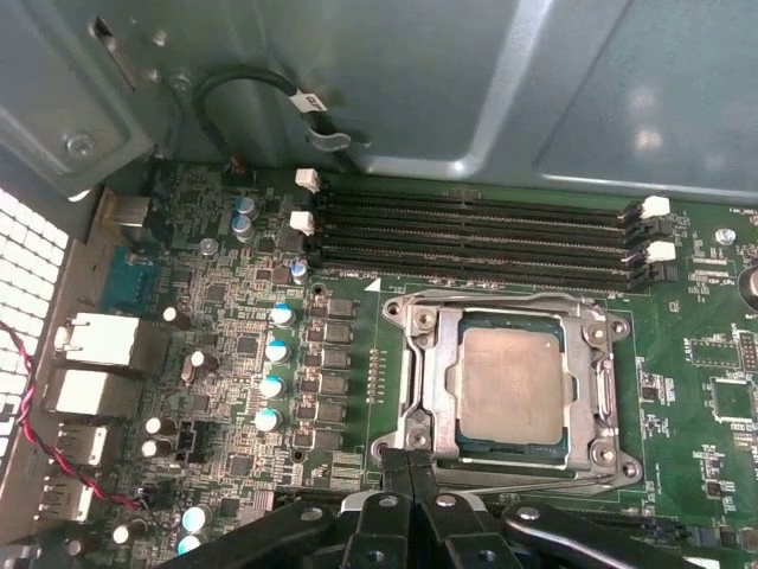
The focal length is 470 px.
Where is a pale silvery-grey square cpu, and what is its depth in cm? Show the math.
Location: (512, 382)
Opposite edges: (508, 328), (508, 443)
Span in pixels = 443 - 328 = 115 px
Actual span ~ 4.3 cm
Distance from the camera = focal length * actual span / span in pixels = 470 * 4.3 / 115 = 17.6 cm
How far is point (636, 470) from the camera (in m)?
0.177
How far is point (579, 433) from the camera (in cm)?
17.5
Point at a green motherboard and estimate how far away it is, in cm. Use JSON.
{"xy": [238, 357], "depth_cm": 18.9}
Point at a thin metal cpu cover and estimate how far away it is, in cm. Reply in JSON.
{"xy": [592, 344], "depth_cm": 18.7}
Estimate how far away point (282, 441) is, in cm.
18.0
